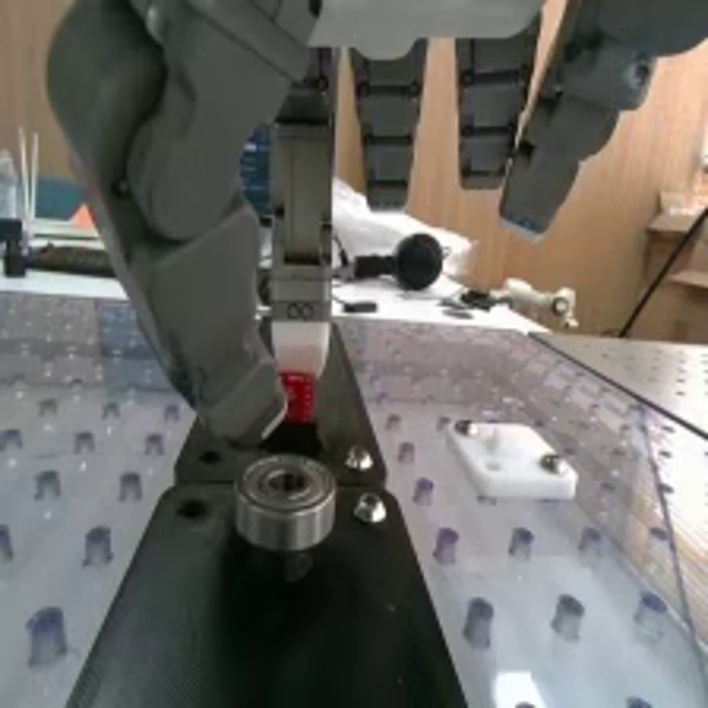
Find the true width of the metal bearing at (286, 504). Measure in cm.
2.2 cm.
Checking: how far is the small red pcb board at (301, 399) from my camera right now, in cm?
15.2 cm.
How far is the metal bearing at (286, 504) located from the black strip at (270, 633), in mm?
19 mm.
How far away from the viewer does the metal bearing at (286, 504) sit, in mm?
94 mm.
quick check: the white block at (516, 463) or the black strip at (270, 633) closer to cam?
The black strip.
